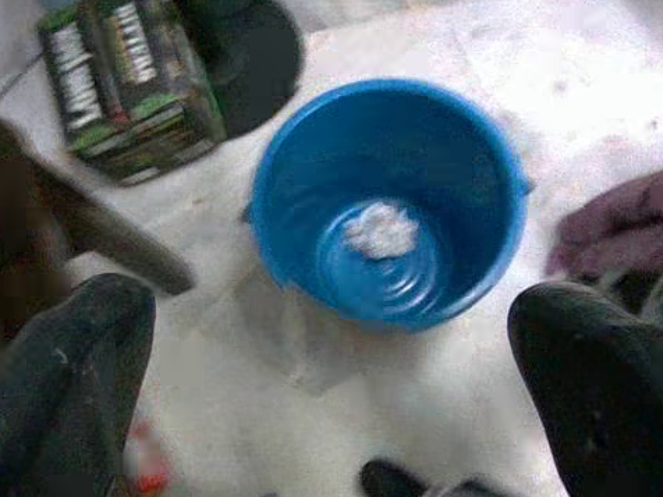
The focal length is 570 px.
Prompt: How far back from the lens is point (573, 21), in m? Roughly is fine.
Response: 0.86 metres.

Prompt: For this image, determine the depth of point (418, 354). Report lengths in m. Roughly is fine.
Response: 0.74 metres.

Prompt: Based on this photo, what's the distance between point (64, 351) and point (573, 21), in m? Roughly is fine.
Response: 0.95 metres.

Prompt: how far point (219, 332) from point (376, 358)
Report lengths in m. Roughly is fine.
Response: 0.22 metres.

Prompt: Determine whether point (219, 332) or point (64, 351) is closer to the camera.
Response: Point (64, 351).

